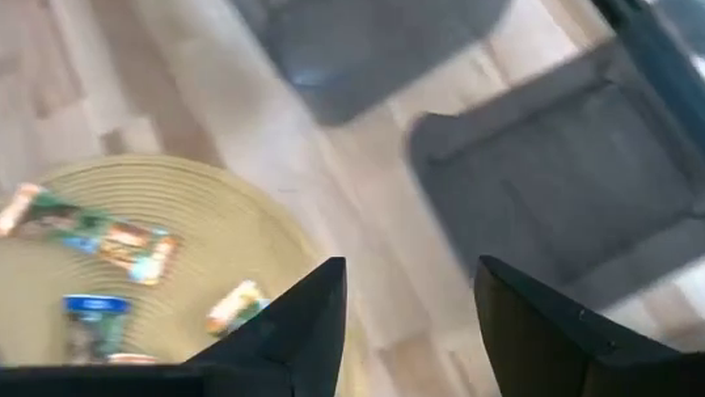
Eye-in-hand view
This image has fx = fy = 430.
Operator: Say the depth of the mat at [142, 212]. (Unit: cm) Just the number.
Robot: 33.1
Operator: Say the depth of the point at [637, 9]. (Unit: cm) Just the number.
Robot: 31.4
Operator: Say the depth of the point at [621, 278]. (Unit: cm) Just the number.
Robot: 28.5
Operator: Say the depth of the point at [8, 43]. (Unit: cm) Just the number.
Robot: 38.4
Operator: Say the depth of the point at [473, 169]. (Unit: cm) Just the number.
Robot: 31.4
